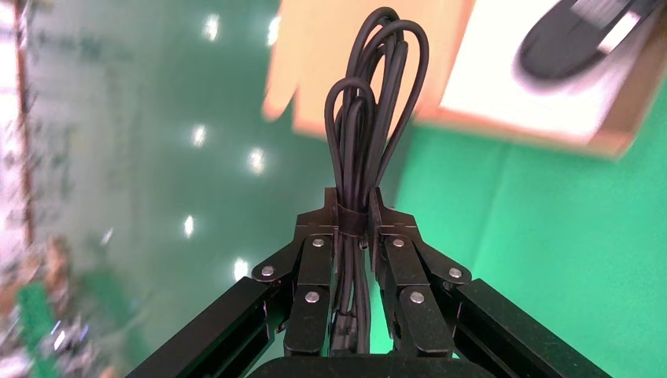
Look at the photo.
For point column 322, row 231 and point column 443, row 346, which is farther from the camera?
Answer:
Point column 322, row 231.
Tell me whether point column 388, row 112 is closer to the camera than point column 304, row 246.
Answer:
no
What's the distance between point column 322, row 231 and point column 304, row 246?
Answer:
Approximately 11 mm.
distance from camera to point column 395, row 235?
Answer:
It's 127 mm away.
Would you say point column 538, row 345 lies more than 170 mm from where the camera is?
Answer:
no
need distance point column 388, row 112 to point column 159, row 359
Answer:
I get 116 mm.
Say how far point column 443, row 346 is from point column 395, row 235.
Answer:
About 52 mm, straight-line.
